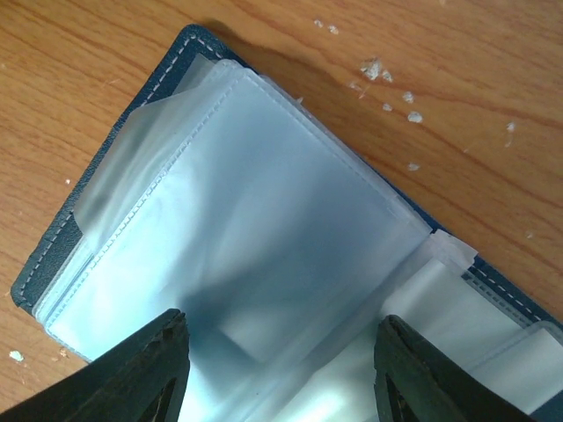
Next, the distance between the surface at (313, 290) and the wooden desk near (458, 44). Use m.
It comes to 0.075m.
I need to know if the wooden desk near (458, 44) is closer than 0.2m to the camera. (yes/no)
Yes
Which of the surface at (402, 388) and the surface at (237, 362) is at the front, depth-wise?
The surface at (402, 388) is the nearer one.
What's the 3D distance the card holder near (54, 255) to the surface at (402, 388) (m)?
The distance is about 0.107m.
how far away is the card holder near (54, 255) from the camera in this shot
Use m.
The depth is 0.108m.
